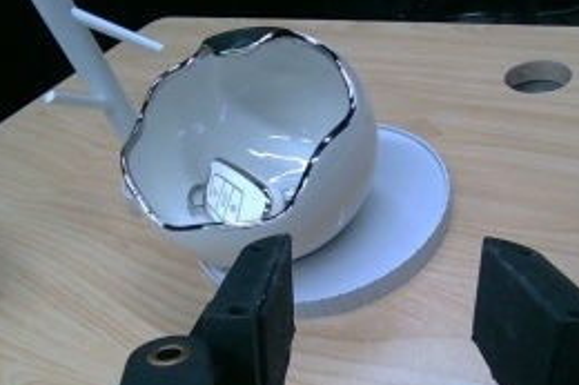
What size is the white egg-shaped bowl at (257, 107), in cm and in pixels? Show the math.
Real size ≈ 12.3 cm
Opposite edges: (167, 235), (341, 61)
Size in the image = √((341 - 167)² + (235 - 61)²) = 246 px
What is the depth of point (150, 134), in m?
0.28
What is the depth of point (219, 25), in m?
0.60
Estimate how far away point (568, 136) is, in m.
0.33
